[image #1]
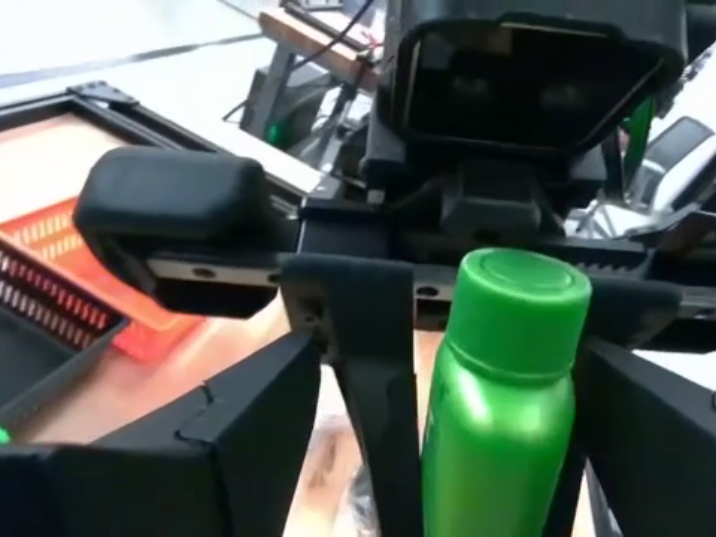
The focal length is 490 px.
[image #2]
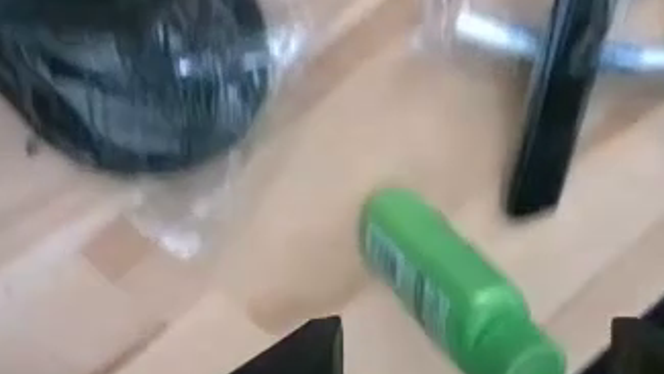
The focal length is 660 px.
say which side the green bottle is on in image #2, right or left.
right
